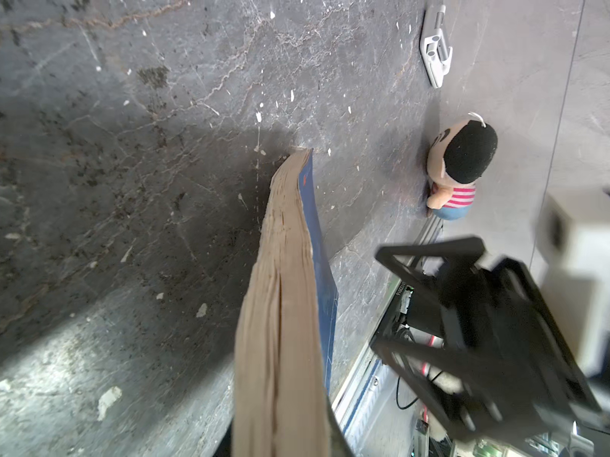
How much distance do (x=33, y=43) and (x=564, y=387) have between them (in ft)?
0.861

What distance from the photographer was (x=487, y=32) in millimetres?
481

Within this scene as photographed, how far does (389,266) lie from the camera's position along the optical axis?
0.227 m

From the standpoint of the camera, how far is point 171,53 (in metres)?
0.110

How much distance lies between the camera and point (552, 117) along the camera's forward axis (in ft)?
1.607

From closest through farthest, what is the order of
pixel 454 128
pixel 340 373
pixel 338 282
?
pixel 338 282, pixel 340 373, pixel 454 128

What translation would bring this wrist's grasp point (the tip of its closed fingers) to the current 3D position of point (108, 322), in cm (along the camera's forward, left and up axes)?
(0.9, 7.6, 0.9)

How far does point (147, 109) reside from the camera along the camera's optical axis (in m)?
0.105

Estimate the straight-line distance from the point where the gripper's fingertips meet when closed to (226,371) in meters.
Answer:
0.087

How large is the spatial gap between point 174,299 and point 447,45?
19.55 inches

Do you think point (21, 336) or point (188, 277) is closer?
point (21, 336)

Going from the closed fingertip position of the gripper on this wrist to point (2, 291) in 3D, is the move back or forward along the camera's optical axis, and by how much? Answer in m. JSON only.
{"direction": "back", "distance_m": 0.017}

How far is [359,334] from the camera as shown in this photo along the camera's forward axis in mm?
340

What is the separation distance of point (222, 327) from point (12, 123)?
12.7cm

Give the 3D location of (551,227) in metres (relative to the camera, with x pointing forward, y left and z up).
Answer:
(0.165, -0.145, 0.001)

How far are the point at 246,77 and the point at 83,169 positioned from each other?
0.096 m

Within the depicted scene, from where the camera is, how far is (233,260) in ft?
0.503

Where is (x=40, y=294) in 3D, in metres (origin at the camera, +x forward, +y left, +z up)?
(0.086, 0.096, -0.023)

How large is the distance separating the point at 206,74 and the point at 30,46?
0.066 metres

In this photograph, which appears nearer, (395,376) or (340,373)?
(340,373)

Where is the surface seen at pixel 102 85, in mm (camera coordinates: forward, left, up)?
(92, 79, 52)

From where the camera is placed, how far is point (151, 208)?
112mm

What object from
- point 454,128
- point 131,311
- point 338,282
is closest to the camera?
point 131,311

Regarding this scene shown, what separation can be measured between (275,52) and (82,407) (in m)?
0.198

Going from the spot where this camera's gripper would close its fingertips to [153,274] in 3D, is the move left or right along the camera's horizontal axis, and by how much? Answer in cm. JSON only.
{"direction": "left", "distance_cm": 6.3}

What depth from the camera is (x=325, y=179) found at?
228 mm

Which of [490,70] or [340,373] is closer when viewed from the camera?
[340,373]
